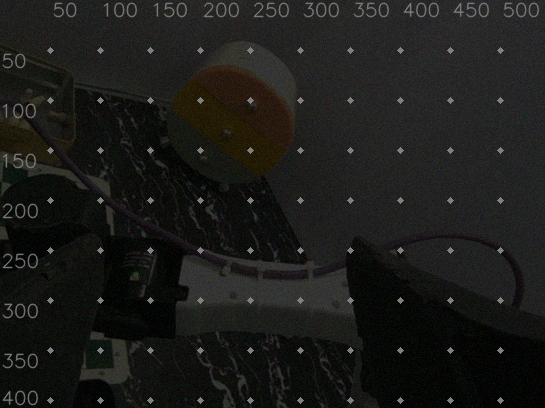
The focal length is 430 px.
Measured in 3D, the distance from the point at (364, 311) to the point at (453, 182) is 30.4 in.
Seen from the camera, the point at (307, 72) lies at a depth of 41.2 in.
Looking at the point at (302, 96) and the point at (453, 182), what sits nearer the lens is the point at (453, 182).
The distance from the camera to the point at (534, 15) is 29.8 in.
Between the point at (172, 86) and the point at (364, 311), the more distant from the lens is the point at (172, 86).
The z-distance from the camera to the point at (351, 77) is 38.4 in.
